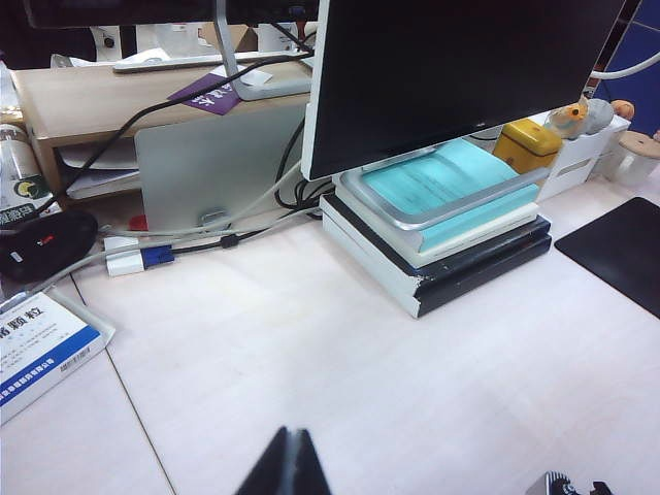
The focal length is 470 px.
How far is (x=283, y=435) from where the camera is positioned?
445mm

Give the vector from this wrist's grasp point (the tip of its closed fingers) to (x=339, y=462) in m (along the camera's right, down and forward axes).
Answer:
(0.010, 0.159, 0.339)

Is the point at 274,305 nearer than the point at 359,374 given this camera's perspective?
No

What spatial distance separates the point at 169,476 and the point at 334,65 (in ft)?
1.237

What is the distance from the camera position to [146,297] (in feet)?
1.796

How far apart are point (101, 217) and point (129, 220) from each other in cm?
3.4

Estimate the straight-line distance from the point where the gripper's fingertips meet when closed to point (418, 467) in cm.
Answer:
39.3

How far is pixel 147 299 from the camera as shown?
0.545m

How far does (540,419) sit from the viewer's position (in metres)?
0.502

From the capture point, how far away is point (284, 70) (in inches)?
30.45

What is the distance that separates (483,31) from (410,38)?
0.112m

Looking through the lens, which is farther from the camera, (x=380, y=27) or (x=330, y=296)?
(x=330, y=296)

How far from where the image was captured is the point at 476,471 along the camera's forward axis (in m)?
0.446

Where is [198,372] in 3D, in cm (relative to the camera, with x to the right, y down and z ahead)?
(-14.4, 12.7, 48.2)

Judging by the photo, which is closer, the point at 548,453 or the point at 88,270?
the point at 548,453

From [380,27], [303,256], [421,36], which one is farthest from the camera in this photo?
[303,256]

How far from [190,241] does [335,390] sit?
0.284 metres

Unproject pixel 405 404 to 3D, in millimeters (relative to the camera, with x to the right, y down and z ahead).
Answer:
(70, 163, 490)

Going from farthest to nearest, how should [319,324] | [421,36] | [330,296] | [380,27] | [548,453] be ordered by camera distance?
[330,296], [319,324], [548,453], [421,36], [380,27]

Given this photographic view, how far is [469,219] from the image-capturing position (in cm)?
61.2

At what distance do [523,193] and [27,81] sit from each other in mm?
701

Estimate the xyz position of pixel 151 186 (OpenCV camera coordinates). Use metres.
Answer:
(-0.225, -0.075, 0.563)

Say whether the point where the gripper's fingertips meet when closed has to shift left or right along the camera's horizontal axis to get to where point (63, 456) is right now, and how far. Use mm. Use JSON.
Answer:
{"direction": "left", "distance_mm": 226}

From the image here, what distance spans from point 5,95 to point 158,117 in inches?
12.12

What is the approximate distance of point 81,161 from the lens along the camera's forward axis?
56.0 centimetres

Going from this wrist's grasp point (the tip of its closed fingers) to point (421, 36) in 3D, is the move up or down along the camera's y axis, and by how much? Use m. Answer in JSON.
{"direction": "up", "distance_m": 0.237}

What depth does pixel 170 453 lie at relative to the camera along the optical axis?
41.7 centimetres
